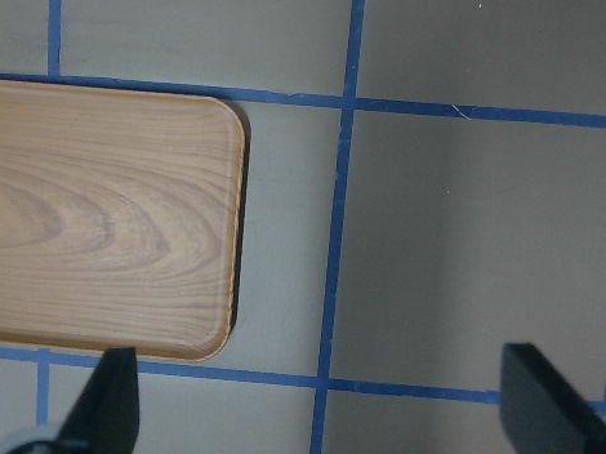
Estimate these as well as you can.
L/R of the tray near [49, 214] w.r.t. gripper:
left
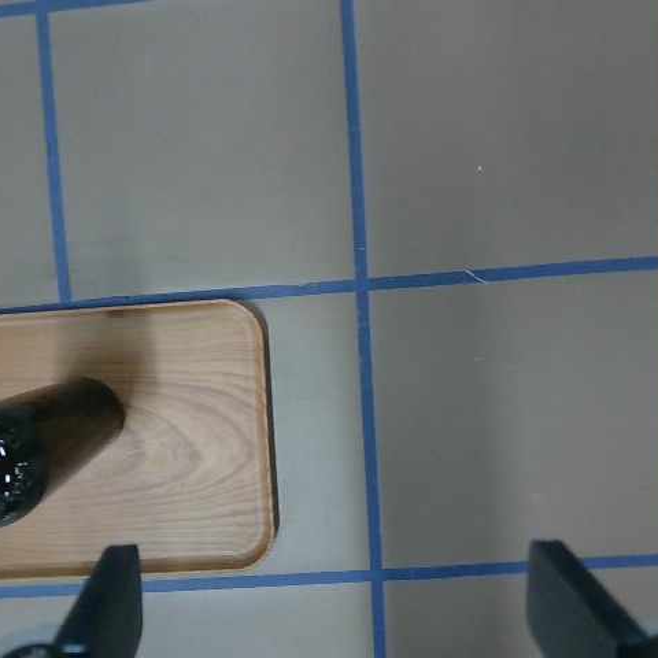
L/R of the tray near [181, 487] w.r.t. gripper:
left
